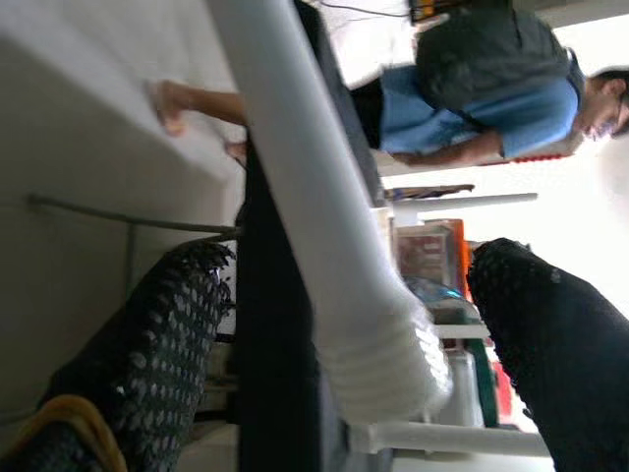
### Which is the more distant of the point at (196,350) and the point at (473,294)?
point at (473,294)

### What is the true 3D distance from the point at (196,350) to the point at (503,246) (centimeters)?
7

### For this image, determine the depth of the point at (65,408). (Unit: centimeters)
6

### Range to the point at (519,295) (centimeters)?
8

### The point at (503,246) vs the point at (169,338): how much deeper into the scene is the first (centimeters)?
2

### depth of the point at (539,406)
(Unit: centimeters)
7

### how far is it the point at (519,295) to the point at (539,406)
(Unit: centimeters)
2

